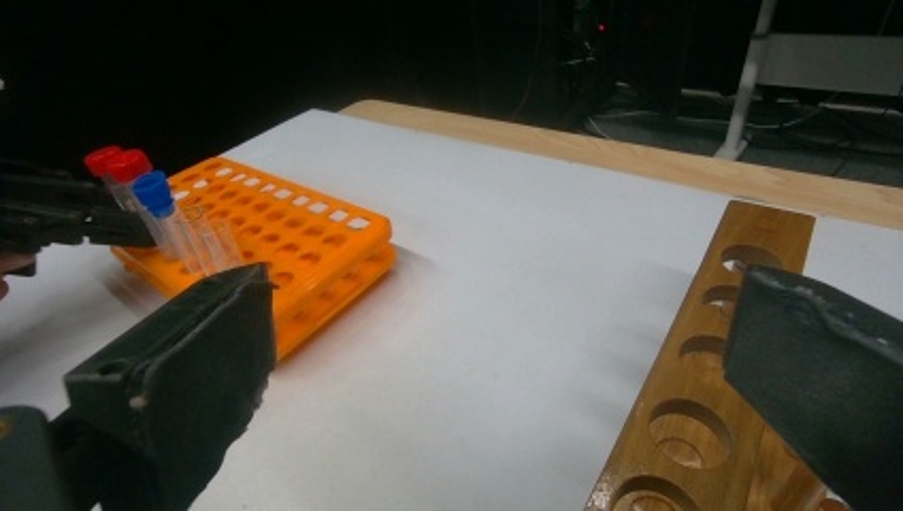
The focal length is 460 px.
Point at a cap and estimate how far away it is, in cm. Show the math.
Location: (152, 190)
Endpoints: (145, 175), (165, 216)
Apparent span = √((165 − 145)² + (216 − 175)²) = 46 px
True span ≈ 2.5 cm
Distance from the camera = focal length × true span / apparent span = 460 × 2.5 / 46 = 25.0 cm
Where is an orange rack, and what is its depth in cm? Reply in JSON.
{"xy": [305, 233], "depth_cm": 32.6}
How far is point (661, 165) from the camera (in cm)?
45.5
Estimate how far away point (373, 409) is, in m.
0.258
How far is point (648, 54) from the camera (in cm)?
167.1
